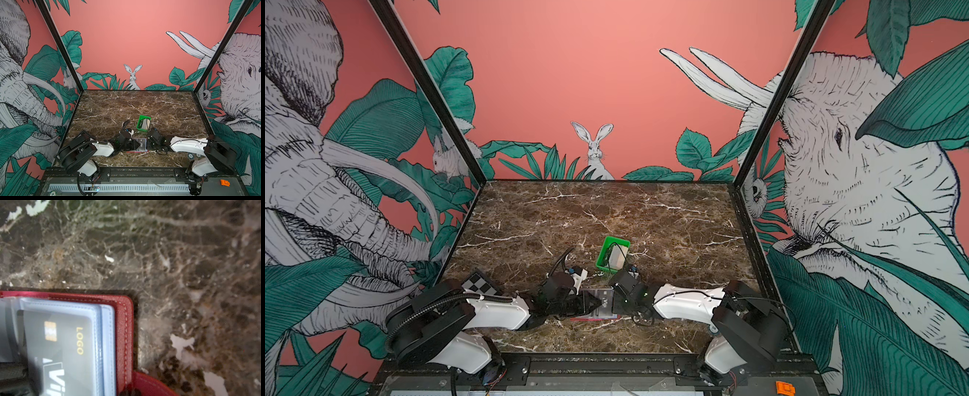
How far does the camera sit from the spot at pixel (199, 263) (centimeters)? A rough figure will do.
8

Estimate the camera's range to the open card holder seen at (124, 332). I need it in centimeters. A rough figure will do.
9

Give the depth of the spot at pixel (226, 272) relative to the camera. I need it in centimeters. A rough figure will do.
7

